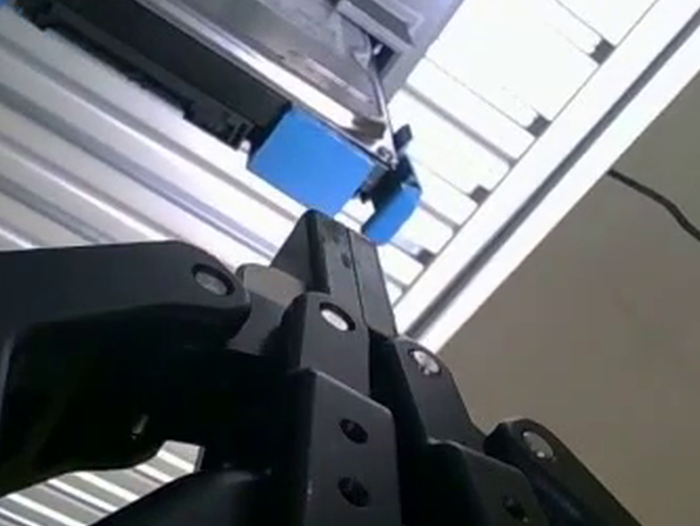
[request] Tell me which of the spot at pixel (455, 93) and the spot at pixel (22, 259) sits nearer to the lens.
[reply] I'd say the spot at pixel (22, 259).
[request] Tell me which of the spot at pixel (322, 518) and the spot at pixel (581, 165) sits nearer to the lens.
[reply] I'd say the spot at pixel (322, 518).
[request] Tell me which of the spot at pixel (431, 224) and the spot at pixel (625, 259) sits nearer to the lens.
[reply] I'd say the spot at pixel (431, 224).
